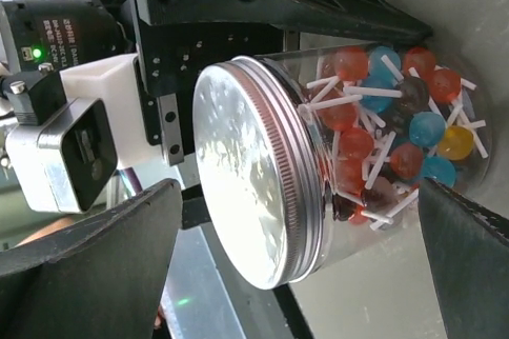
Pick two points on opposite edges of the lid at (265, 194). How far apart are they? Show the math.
Actual span ≈ 7.7 cm
Endpoints: (224, 64), (293, 279)
Apparent span = √((293 − 224)² + (279 − 64)²) = 226 px
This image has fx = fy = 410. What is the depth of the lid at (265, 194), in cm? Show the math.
Depth = focal length × actual span ÷ apparent span = 410 × 7.7 ÷ 226 = 14.0 cm
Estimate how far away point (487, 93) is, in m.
0.17
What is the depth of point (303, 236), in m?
0.13
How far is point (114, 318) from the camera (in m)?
0.10
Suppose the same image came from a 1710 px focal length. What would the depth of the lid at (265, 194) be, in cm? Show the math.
Depth = focal length × actual span ÷ apparent span = 1710 × 7.7 ÷ 226 = 58.3 cm
